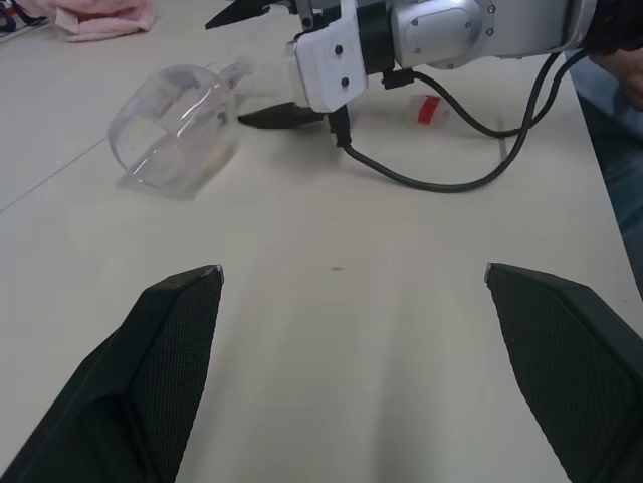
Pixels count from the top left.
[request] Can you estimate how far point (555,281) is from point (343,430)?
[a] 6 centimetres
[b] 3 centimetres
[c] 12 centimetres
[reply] c
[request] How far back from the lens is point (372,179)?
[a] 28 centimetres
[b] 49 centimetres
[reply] a
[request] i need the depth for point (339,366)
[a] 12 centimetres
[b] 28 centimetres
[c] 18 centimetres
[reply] c
